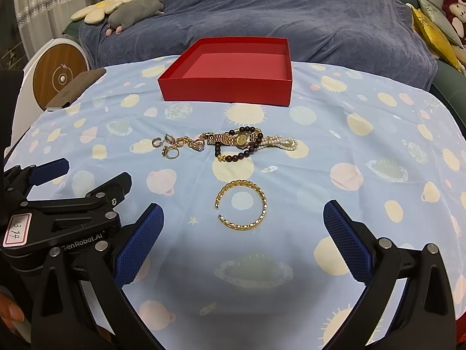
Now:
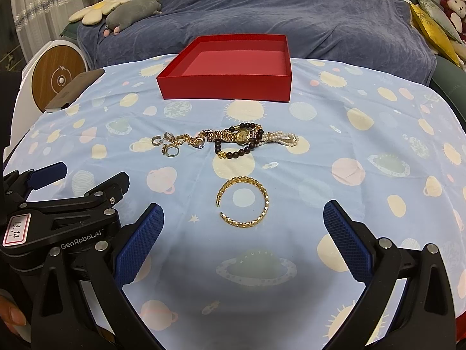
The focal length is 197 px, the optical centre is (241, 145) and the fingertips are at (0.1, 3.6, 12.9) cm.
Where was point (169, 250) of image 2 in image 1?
[169, 251]
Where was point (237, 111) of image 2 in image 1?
[238, 114]
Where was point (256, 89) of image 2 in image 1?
[256, 92]
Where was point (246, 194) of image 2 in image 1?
[245, 198]
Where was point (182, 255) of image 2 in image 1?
[181, 256]
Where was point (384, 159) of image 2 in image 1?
[382, 165]
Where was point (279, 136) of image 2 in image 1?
[278, 141]
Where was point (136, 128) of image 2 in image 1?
[136, 129]
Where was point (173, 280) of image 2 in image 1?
[172, 280]
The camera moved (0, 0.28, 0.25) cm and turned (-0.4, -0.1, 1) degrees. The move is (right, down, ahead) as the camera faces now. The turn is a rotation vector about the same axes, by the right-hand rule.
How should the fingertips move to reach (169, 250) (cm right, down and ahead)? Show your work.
Same point in image 1: (169, 251)
Lens distortion: too large to triangulate
Depth ~ 17.0 cm
Right of the camera ~ -7.3 cm
Down from the camera ~ 10.7 cm
Offset = (right, down, depth) - fingertips = (-7.3, 10.7, 17.0) - (0.1, 3.6, 12.9) = (-7.4, 7.1, 4.1) cm
Between the fingers? no
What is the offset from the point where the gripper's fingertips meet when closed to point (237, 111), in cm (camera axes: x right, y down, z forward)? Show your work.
Same point in image 1: (238, 114)
Lens distortion: small
With the camera's turn undone = (238, 114) rotated by (0.4, 0.1, -1) degrees = (238, 113)
Parallax in y = 113 - 111 = 2 px, too small to triangulate
Depth ~ 31.3 cm
Right of the camera = (x - centre x) * depth / focal length = (237 - 241) * 31.3 / 197 = -0.6 cm
Down from the camera = (y - centre y) * depth / focal length = (111 - 145) * 31.3 / 197 = -5.4 cm
Offset = (right, down, depth) - fingertips = (-0.6, -5.4, 31.3) - (0.1, 3.6, 12.9) = (-0.7, -9.0, 18.4) cm
Between the fingers? no
